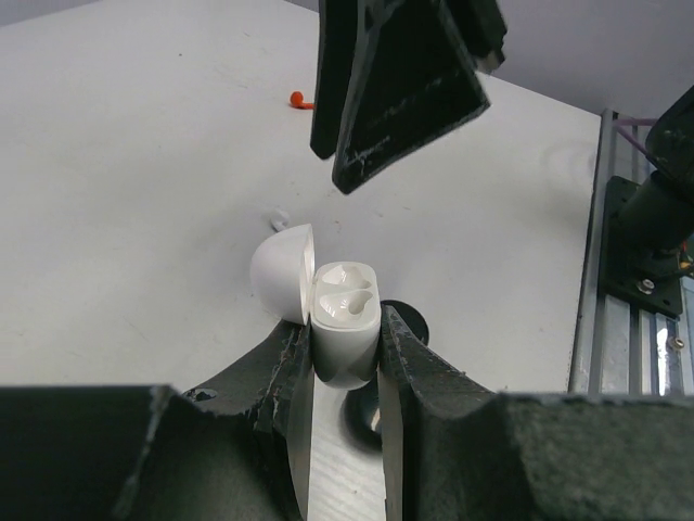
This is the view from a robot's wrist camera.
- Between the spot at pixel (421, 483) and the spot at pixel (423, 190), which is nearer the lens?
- The spot at pixel (421, 483).
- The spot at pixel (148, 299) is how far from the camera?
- 29.2 cm.
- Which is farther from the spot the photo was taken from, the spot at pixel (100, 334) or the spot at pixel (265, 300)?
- The spot at pixel (100, 334).
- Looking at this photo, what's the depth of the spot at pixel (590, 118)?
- 60.2 cm.
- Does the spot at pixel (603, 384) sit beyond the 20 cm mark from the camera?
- Yes.
